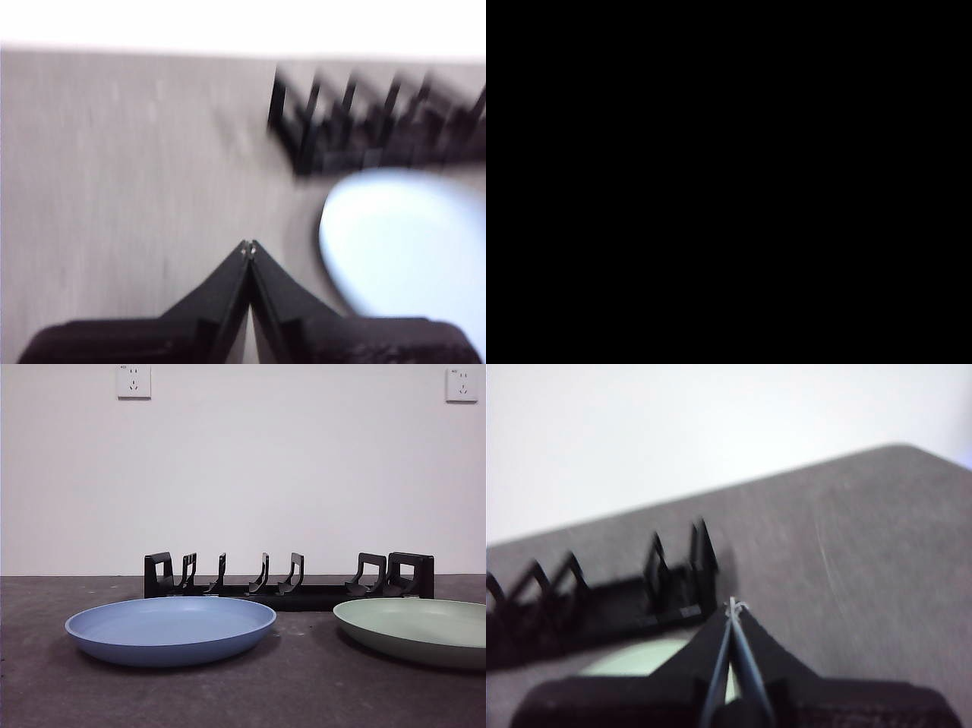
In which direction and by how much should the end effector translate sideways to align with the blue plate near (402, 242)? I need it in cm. right by 13.7
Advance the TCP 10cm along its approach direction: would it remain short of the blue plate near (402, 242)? Yep.
